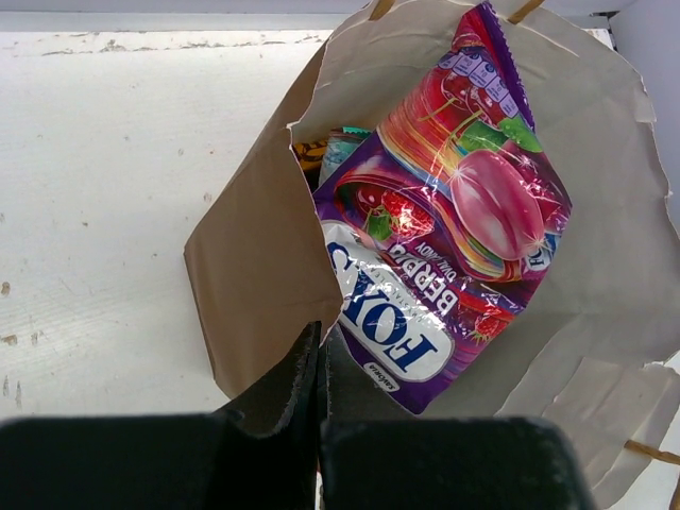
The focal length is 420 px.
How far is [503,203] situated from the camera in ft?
0.55

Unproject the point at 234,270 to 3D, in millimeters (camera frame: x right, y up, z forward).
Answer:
(-61, -6, 224)

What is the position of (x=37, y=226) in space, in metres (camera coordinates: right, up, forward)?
(-0.237, 0.024, 0.314)

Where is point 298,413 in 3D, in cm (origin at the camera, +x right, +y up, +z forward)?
(-0.9, -2.9, 7.8)

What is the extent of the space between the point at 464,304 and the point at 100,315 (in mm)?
281

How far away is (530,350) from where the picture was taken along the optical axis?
0.798 ft

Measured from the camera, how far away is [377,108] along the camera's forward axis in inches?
8.01

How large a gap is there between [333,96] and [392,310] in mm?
97

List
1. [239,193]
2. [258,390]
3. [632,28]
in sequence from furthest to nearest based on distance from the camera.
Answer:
[632,28] → [239,193] → [258,390]

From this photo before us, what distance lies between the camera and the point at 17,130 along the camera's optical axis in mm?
318

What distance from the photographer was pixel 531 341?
245mm

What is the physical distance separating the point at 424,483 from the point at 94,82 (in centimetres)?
41.6

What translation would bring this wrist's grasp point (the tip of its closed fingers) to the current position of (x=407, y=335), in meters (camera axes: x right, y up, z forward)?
(0.034, -0.009, 0.031)

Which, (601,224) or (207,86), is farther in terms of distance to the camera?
(207,86)

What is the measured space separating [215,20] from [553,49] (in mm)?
334

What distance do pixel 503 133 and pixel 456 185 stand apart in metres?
0.03

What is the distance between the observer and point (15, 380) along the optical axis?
294 mm

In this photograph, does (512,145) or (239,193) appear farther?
(239,193)

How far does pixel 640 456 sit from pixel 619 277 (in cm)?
8.4

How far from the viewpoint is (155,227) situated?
1.131 feet

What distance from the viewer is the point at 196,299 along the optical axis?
0.34 m

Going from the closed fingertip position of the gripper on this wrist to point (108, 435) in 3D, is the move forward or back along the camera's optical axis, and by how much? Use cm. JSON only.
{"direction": "back", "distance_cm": 11.4}

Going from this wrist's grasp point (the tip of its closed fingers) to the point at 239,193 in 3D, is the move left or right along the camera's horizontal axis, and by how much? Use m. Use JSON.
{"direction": "left", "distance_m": 0.042}

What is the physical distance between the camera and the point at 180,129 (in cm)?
36.5

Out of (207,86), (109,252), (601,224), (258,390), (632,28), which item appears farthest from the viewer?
(632,28)

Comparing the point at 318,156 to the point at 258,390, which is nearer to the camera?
the point at 258,390

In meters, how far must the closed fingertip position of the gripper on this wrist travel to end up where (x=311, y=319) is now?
0.005
